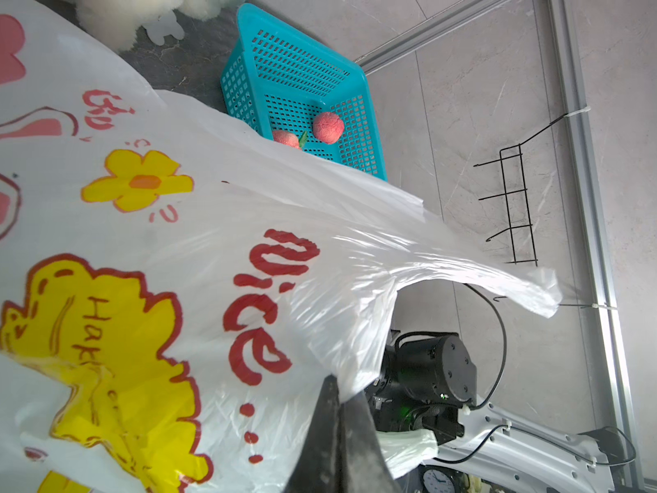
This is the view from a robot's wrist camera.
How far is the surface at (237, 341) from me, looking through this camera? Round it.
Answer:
About 11 cm
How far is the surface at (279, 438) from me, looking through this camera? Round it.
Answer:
About 10 cm
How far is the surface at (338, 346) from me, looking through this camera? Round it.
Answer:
About 10 cm
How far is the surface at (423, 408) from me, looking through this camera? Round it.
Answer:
About 30 cm
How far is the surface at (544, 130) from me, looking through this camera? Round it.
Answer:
About 58 cm
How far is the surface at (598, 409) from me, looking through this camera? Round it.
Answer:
About 61 cm
